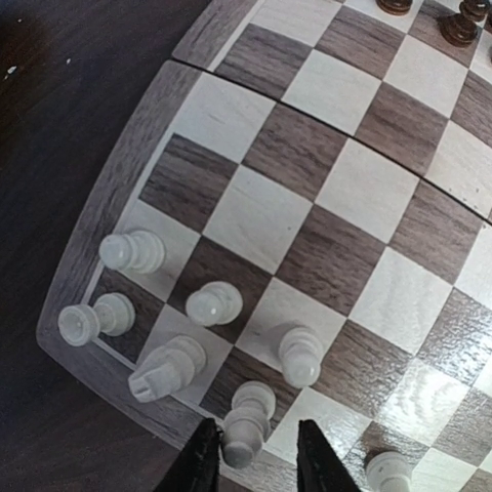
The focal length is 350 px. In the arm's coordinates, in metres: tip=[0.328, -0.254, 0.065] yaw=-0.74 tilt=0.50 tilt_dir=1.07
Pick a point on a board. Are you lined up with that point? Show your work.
Board: pixel (369, 205)
Where the gripper would land: (259, 434)
Error right in the picture: about 0.036 m
Error up in the picture: about 0.072 m
Picture right, in the arm's axes = (cos(yaw), sin(yaw)) = (cos(-0.74), sin(-0.74)) = (0.738, -0.674)
Picture up, in the arm's axes = (-sin(yaw), cos(yaw)) = (0.674, 0.738)
Move = error right * picture right + error up * picture up = 0.036 * (0.738, -0.674) + 0.072 * (0.674, 0.738) = (0.075, 0.029) m
Goal = tip + move = (0.328, -0.254) + (0.075, 0.029) = (0.403, -0.225) m
Length of the move = sqrt(0.075^2 + 0.029^2) = 0.080 m
Lined up (within 0.02 m)? 0.080 >= 0.02, so no
